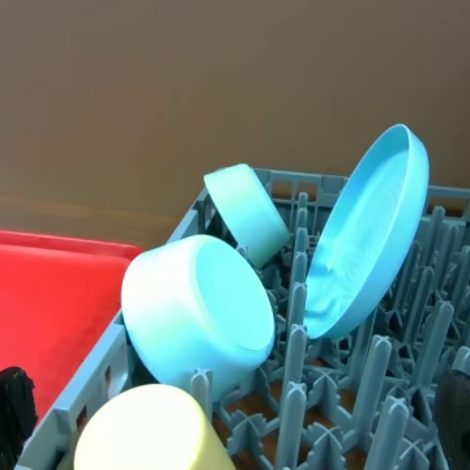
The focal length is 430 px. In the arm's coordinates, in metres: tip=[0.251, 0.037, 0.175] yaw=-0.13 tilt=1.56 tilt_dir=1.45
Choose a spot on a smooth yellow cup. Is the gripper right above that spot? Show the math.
Smooth yellow cup: pixel (149, 431)
Where the gripper would land: below the picture
Offset right in the picture: about -0.031 m
Offset up in the picture: about 0.054 m
Picture right, in the arm's axes = (cos(yaw), sin(yaw)) = (cos(-0.13), sin(-0.13)) = (0.992, -0.130)
Picture up, in the arm's axes = (-sin(yaw), cos(yaw)) = (0.130, 0.992)
Move = offset right * picture right + offset up * picture up = -0.031 * (0.992, -0.130) + 0.054 * (0.130, 0.992) = (-0.024, 0.058) m
New position = tip + move = (0.251, 0.037) + (-0.024, 0.058) = (0.227, 0.095) m
Length of the move = sqrt((-0.024)^2 + 0.058^2) = 0.063 m
Lined up (within 0.02 m)? 0.063 >= 0.02, so no
